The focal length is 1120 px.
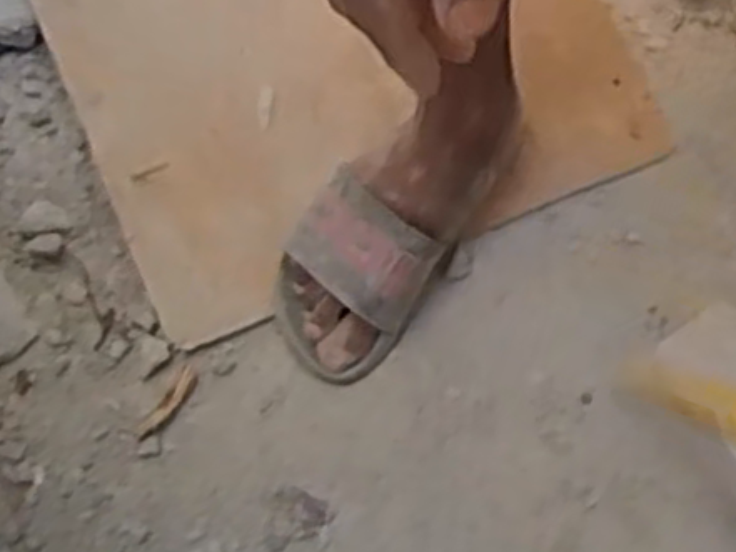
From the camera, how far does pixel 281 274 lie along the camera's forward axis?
0.878m

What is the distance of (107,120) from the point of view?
92.2cm

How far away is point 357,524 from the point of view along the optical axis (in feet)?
2.672

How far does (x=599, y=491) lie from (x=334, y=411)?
20.9 centimetres

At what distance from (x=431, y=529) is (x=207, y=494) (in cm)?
16.6

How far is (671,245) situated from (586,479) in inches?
8.30

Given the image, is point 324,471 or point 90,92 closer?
point 324,471

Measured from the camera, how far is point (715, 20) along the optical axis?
3.204 ft

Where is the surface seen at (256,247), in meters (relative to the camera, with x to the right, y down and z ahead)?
(-0.088, -0.022, 0.899)

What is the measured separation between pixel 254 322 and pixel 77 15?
0.295m

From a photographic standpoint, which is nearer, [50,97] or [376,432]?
[376,432]

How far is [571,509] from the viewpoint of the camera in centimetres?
82.0

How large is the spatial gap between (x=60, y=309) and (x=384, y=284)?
25.6 centimetres

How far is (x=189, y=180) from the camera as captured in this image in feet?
2.992

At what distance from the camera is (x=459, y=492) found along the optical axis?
82.7cm

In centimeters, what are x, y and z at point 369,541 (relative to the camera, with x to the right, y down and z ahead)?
(0.1, 19.3, 80.9)

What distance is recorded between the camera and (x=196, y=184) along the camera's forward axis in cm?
91.2

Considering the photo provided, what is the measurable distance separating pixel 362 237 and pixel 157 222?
17.0 centimetres

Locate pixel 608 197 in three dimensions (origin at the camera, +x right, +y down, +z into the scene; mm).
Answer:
(200, -65, 930)

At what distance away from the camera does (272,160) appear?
91.8 cm

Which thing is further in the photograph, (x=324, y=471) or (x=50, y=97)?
(x=50, y=97)
